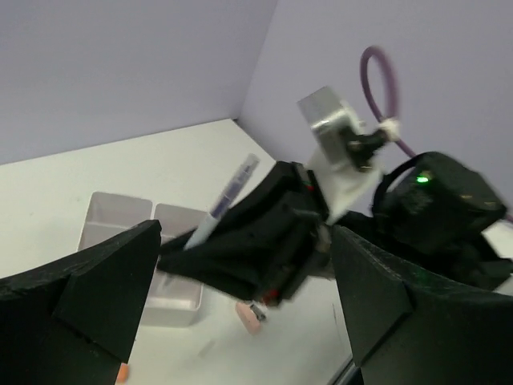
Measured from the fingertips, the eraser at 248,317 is 44.2 centimeters away.
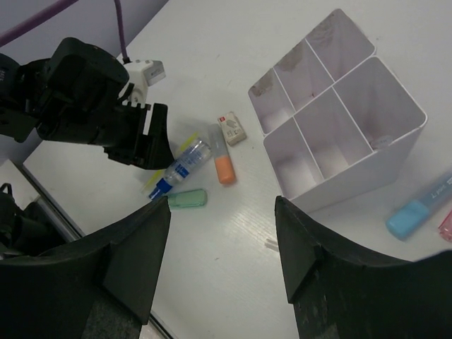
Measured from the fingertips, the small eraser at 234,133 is 31.1 centimeters away.
